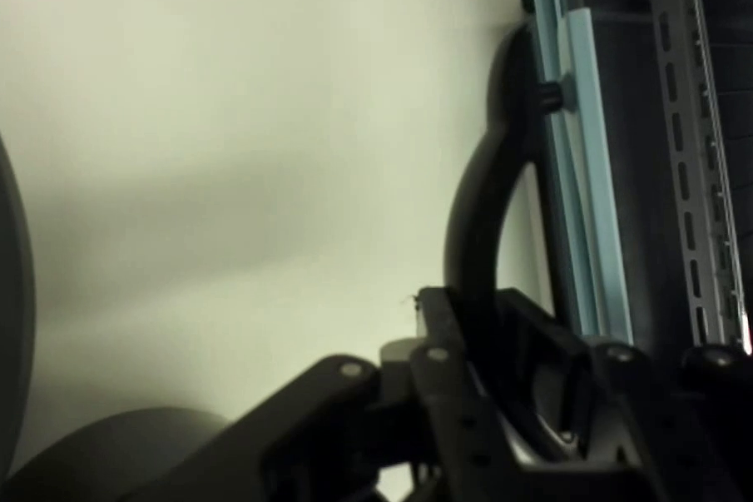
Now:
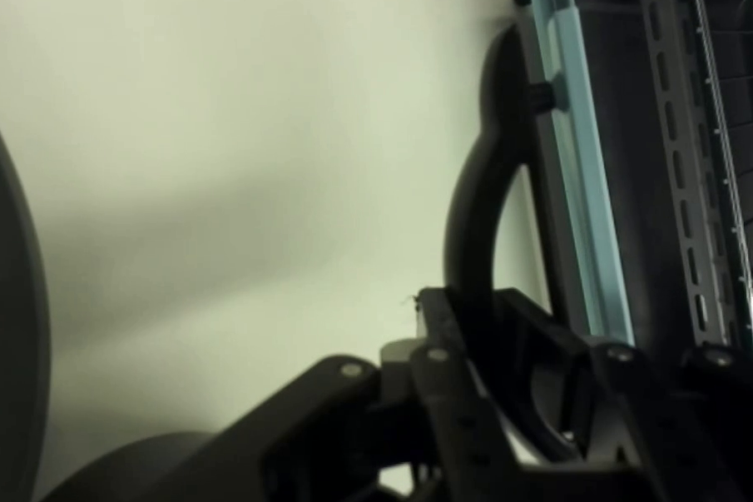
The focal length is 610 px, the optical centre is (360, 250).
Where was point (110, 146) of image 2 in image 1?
[107, 133]
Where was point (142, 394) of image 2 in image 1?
[127, 369]
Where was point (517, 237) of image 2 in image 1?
[520, 236]
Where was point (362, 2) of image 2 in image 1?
[365, 2]
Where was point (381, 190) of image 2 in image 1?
[375, 186]
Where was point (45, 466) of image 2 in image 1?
[25, 436]
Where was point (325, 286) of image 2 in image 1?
[313, 277]
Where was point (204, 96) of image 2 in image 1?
[201, 88]
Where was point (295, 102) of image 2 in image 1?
[292, 98]
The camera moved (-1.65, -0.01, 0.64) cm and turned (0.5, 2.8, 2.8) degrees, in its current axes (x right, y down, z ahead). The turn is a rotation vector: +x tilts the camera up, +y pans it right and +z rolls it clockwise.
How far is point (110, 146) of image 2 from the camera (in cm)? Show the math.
Match in image 1: (107, 133)
Lens distortion: small
Without the rotation = (107, 133) rotated by (-0.5, -2.8, -2.8) degrees = (66, 149)
Disparity in x = 66 − 110 = -44 px
Pixels from centre = 66 − 360 = -294 px
Depth = (focal length × move right − pixels from centre × move ahead) ÷ disparity = (610 × (-1.65) − (-294) × 0.64) ÷ (-44) = (-1006.5 − (-188.16)) ÷ (-44) = -818.34 ÷ (-44) = 18.6 cm
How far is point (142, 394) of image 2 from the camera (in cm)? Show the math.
Match in image 1: (127, 369)
Lens distortion: small
Without the rotation = (127, 369) rotated by (-0.5, -2.8, -2.8) degrees = (98, 389)
Disparity in x = 98 − 142 = -44 px
Pixels from centre = 98 − 360 = -262 px
Depth = (focal length × move right − pixels from centre × move ahead) ÷ disparity = (610 × (-1.65) − (-262) × 0.64) ÷ (-44) = (-1006.5 − (-167.68)) ÷ (-44) = -838.82 ÷ (-44) = 19.1 cm
